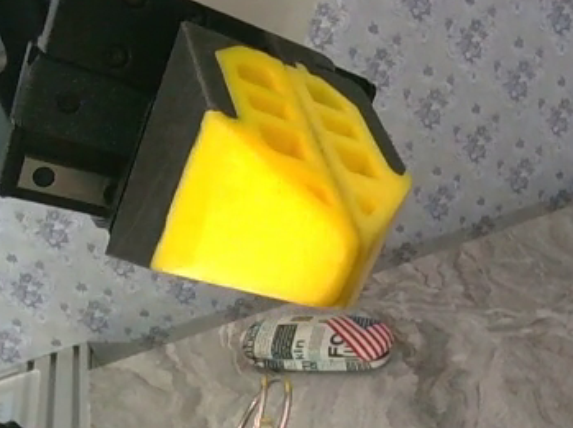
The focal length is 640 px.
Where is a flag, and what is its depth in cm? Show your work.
Pixel: (319, 341)
Edge pixels: (242, 347), (393, 342)
Size in pixels = √((393 - 242)² + (347 - 342)²) = 151 px
Real size ≈ 15.9 cm
Depth = focal length · real size / size in pixels = 640 · 15.9 / 151 = 67.4 cm
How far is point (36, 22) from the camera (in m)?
0.238
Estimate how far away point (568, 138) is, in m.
0.832
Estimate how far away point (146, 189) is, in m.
0.139
